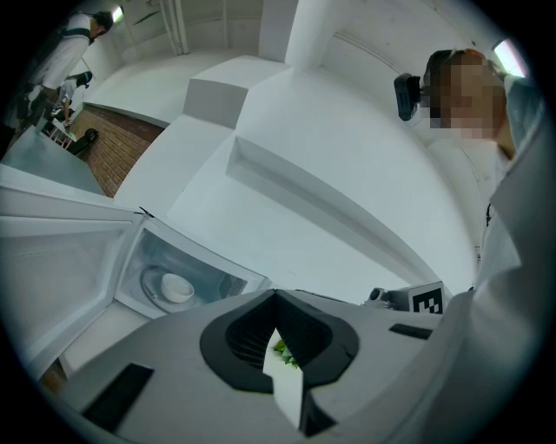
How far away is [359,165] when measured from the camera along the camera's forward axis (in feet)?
2.044

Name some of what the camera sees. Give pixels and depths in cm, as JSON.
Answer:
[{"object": "white bowl", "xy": [176, 286], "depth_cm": 28.8}]

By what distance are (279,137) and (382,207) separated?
0.654 m

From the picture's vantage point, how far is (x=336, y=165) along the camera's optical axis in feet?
1.958

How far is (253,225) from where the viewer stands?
25.01 inches

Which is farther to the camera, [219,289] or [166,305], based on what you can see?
[219,289]

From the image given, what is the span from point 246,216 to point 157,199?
15.76 inches

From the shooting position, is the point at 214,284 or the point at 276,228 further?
the point at 276,228

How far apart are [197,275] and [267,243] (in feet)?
1.129

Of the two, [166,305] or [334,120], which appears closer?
[166,305]

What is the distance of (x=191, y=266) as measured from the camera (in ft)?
1.544

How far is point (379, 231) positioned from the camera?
0.665m

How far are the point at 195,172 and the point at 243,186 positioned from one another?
0.854ft

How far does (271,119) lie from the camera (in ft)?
1.971

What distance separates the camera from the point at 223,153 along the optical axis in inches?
21.53

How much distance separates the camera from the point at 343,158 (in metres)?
0.615

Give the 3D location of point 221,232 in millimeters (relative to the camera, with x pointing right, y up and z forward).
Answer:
(-273, -56, 605)

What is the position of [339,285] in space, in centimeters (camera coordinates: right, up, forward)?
(34.3, -35.9, 64.5)
